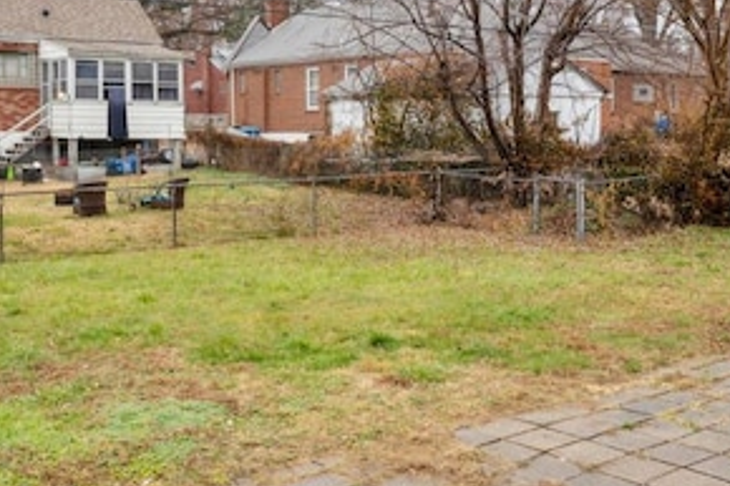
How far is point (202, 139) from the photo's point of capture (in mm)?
28249

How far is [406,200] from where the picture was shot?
16.2 metres

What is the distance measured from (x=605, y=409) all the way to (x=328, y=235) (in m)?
8.10

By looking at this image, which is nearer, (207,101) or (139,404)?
(139,404)

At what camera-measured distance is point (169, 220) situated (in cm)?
1456

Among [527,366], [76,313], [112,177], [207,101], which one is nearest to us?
[527,366]

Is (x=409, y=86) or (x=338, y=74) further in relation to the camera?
(x=338, y=74)

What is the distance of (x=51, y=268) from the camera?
410 inches

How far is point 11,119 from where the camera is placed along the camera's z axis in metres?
24.6

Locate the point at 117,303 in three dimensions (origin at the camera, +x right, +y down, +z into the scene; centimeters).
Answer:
(-206, 48, 834)

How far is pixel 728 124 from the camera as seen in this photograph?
13.0m

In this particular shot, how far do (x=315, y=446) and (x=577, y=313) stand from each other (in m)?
3.59

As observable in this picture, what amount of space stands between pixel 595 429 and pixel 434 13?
412 inches

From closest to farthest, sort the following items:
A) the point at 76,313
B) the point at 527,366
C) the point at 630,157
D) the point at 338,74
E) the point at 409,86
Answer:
the point at 527,366 < the point at 76,313 < the point at 630,157 < the point at 409,86 < the point at 338,74

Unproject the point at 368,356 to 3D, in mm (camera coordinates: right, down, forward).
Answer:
(36, 718, 6348)

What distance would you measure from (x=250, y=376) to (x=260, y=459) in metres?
1.45

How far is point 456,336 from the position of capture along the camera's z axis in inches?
271

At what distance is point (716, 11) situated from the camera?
49.7ft

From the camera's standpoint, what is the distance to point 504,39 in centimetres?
1439

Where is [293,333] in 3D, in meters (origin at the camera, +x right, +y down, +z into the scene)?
(-0.50, 0.63, 7.01)

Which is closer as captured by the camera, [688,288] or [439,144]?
[688,288]

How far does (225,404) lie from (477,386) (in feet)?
4.62

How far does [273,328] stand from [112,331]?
117 centimetres
